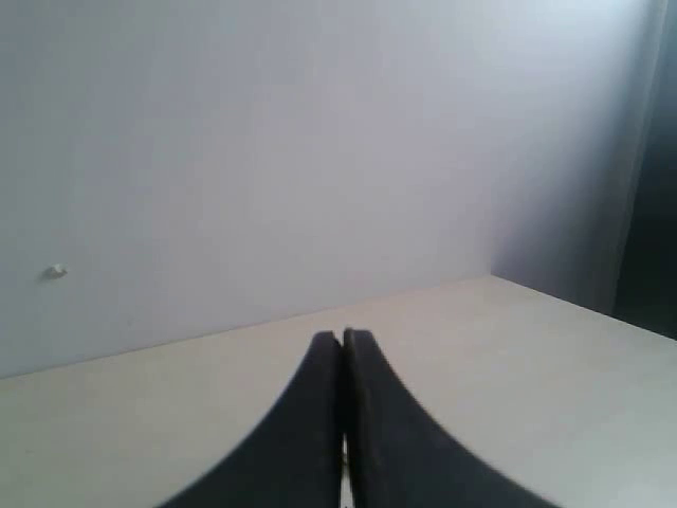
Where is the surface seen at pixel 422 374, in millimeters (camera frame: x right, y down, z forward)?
(107, 179, 649)

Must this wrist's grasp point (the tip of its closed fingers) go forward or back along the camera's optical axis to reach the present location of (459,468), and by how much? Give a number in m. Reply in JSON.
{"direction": "back", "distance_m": 0.054}

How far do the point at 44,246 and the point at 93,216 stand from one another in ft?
0.201

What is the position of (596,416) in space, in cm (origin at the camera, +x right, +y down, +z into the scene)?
(29.1, 20.8, 59.0)

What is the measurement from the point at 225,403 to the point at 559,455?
0.344 metres

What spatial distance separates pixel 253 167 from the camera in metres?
0.730

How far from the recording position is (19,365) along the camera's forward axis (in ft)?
2.006

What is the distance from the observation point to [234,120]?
2.307 feet

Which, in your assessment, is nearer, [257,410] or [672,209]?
[257,410]

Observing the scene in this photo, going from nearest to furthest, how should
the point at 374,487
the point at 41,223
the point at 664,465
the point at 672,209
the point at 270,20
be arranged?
the point at 374,487 < the point at 664,465 < the point at 41,223 < the point at 270,20 < the point at 672,209

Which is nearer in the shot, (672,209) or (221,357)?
(221,357)

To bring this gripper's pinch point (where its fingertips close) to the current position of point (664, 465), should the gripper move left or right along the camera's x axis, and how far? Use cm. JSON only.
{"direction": "right", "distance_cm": 32.2}

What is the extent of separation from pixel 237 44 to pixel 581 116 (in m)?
0.825

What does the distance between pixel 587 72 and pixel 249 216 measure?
0.848m

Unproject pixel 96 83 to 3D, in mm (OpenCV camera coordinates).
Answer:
(-276, -170, 606)

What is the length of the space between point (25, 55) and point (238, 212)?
0.303 meters

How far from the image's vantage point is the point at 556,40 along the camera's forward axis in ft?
3.504

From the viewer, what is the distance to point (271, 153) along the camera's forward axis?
74.1cm

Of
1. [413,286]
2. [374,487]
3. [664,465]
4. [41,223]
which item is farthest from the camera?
[413,286]

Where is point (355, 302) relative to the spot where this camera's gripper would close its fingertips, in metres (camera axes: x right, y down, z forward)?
(0.031, 0.089, 0.758)

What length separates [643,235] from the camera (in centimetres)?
127.2

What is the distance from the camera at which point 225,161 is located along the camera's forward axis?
70.7 centimetres

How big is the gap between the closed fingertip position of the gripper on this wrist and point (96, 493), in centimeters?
40.9

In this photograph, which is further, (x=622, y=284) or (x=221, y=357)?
(x=622, y=284)

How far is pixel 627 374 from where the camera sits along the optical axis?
2.294ft

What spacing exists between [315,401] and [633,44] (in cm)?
141.5

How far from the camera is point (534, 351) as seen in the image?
2.415 ft
